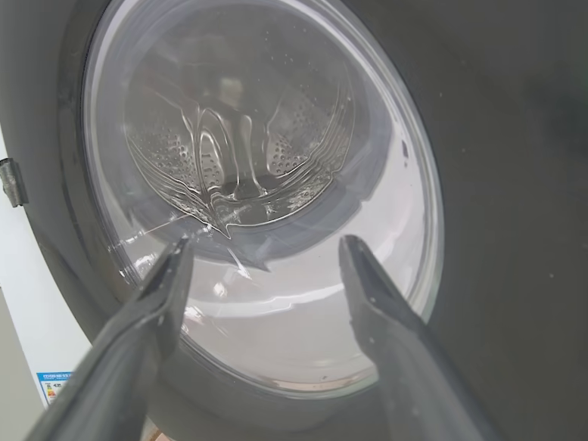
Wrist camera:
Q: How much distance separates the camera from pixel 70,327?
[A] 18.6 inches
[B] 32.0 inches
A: [A]
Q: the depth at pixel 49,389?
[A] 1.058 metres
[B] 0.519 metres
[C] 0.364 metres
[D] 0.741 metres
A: [B]
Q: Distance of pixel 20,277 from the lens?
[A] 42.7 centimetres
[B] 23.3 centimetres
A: [A]
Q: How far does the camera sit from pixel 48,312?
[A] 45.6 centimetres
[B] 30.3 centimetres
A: [A]
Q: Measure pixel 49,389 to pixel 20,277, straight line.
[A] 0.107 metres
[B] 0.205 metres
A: [B]
